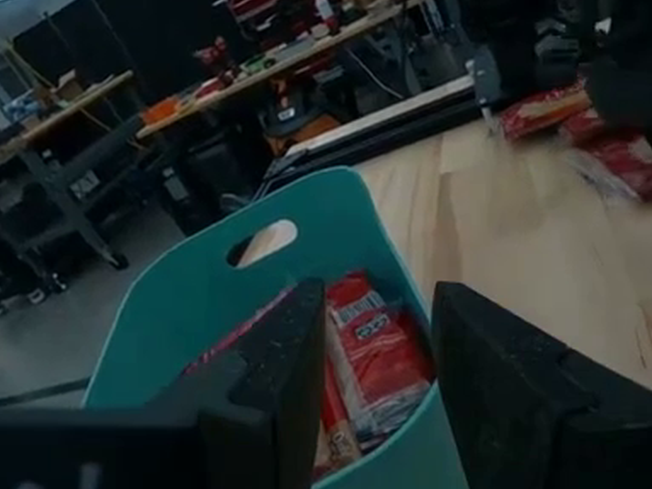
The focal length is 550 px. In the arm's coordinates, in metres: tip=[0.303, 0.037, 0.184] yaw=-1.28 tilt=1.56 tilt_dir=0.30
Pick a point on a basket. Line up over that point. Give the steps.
Basket: at (183, 327)
Where the gripper would land: below the picture
Gap right in the picture: about -0.185 m
Gap up in the picture: about 0.256 m
Picture right, in the arm's axes = (cos(yaw), sin(yaw)) = (cos(-1.28), sin(-1.28)) = (0.287, -0.958)
Picture up, in the arm's axes = (-sin(yaw), cos(yaw)) = (0.958, 0.287)
Move = gap right * picture right + gap up * picture up = -0.185 * (0.287, -0.958) + 0.256 * (0.958, 0.287) = (0.192, 0.251) m
Target = tip + move = (0.303, 0.037) + (0.192, 0.251) = (0.495, 0.288) m
Length of the move = sqrt(0.192^2 + 0.251^2) = 0.316 m
Already lined up (within 0.02 m)? 0.316 >= 0.02, so no
